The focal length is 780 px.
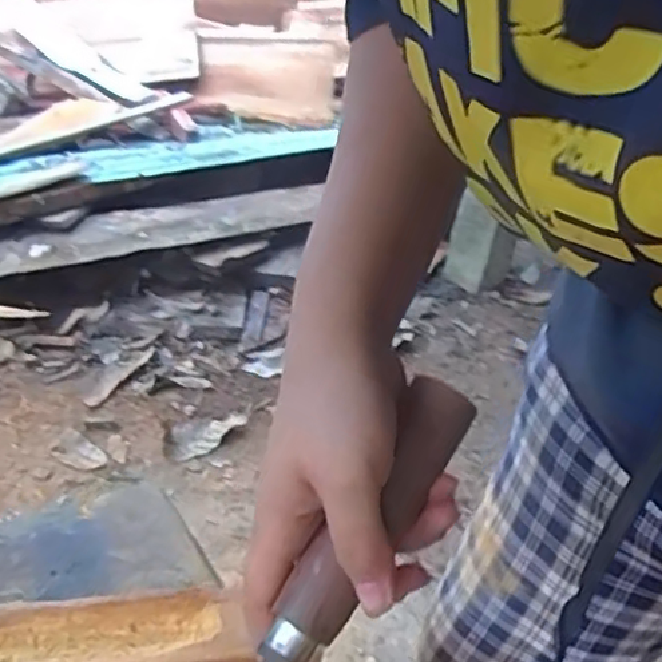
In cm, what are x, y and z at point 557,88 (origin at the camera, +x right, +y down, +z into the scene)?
(5.6, -6.1, 20.7)

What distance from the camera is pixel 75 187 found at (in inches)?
89.95

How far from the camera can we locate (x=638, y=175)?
0.195 m

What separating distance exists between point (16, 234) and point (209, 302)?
1.826ft

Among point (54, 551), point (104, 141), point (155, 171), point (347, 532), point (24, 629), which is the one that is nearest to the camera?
point (347, 532)

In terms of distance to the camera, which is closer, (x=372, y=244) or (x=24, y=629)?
(x=372, y=244)

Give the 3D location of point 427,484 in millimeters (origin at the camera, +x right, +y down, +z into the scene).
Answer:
(41, 67, 336)

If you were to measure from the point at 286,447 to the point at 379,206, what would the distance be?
116 mm

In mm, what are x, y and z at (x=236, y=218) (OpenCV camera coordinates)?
(-290, -329, 2320)

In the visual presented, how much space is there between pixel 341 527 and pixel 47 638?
0.686 ft

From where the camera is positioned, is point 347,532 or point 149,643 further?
point 149,643

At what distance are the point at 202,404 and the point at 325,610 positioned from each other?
1.514 m

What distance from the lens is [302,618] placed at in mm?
316

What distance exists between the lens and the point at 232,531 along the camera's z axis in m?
1.455

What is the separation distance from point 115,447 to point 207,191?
105.2 centimetres

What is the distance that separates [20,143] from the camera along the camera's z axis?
2.614 m

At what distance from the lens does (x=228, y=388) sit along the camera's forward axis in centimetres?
187.0

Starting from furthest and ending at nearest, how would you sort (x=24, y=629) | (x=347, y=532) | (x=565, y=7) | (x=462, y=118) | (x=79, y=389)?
(x=79, y=389) → (x=24, y=629) → (x=347, y=532) → (x=462, y=118) → (x=565, y=7)

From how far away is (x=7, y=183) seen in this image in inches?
89.48

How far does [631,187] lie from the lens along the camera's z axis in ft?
0.652

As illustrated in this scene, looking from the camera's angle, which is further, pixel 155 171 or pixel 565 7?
pixel 155 171

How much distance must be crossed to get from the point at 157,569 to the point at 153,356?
4.923 feet

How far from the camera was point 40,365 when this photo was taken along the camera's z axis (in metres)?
1.855
